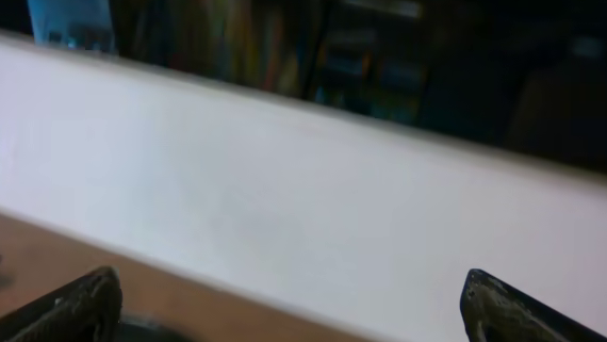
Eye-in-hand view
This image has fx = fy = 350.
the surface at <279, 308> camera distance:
0.65 m
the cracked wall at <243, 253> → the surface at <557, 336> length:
No cracked wall visible
